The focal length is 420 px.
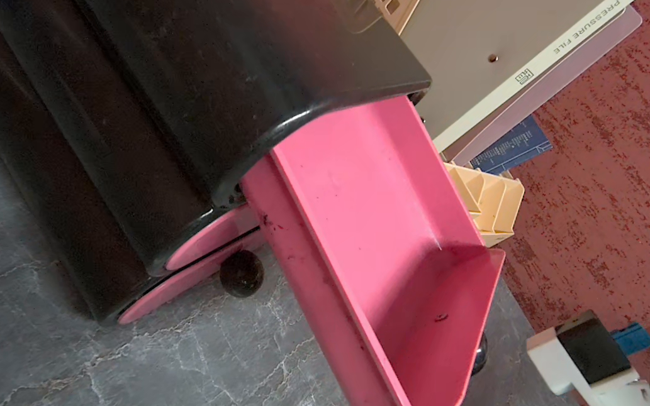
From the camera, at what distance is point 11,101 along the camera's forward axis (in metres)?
0.20

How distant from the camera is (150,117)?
0.580 ft

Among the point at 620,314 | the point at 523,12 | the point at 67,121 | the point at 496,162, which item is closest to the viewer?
the point at 67,121

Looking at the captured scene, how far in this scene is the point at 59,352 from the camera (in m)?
0.21

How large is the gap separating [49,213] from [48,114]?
0.05 metres

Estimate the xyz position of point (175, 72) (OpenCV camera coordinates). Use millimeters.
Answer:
(-55, -45, 149)

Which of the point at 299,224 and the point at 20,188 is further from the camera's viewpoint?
the point at 20,188

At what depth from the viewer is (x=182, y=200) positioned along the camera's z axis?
0.17 m

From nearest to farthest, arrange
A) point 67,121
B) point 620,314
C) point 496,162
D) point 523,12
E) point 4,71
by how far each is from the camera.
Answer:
point 67,121, point 4,71, point 523,12, point 496,162, point 620,314

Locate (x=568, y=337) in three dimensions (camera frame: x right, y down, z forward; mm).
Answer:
(145, 77, 280)

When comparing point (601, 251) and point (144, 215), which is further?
point (601, 251)

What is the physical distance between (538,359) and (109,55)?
0.967 ft

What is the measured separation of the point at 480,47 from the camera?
0.45 metres

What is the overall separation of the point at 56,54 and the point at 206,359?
189mm

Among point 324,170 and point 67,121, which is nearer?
point 67,121

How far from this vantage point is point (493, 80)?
1.435 feet

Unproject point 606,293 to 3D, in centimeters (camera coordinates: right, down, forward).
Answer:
(41.6, 12.9, 70.1)

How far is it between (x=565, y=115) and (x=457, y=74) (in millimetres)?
373

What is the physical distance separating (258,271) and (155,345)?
0.08m

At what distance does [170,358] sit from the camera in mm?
254

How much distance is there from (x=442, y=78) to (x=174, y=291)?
1.159ft

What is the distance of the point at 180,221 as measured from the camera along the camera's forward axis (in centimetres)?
17.3

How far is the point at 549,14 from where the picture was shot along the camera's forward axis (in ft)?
1.34
